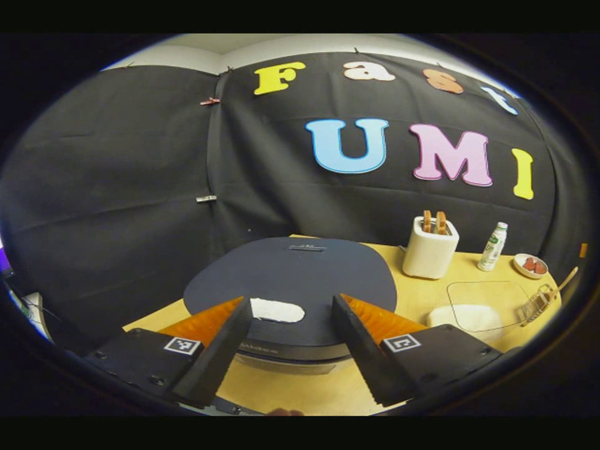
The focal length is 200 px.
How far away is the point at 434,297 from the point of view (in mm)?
415

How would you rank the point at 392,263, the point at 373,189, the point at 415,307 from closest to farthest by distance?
the point at 415,307
the point at 392,263
the point at 373,189

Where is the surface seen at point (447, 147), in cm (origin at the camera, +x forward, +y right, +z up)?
(58.0, 59.9, 35.6)

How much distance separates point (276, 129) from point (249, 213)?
511mm

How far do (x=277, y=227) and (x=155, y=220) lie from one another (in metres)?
0.63

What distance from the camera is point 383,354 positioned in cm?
6.8

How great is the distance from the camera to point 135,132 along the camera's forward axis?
1.811 feet

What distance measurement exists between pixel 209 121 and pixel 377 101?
2.807ft

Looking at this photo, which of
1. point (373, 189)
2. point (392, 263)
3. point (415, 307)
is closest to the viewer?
point (415, 307)

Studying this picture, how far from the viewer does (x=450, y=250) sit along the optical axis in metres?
0.43

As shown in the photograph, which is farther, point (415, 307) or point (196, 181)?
point (196, 181)

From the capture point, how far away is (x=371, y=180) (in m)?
0.76

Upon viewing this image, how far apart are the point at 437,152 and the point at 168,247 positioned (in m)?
1.31

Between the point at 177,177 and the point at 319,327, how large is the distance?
982 mm

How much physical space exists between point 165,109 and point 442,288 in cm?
135.8

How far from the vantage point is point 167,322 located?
1.204ft

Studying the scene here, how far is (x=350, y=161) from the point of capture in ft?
2.47

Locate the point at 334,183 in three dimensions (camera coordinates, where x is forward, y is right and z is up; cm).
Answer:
(82.9, 14.7, 20.2)

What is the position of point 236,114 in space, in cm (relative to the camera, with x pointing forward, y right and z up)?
(79.9, -30.1, 61.9)

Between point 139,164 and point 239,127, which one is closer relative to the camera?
point 139,164

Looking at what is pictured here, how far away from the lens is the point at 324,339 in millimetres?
133

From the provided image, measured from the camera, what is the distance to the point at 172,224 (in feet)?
2.76

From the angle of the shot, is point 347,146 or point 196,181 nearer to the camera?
point 347,146
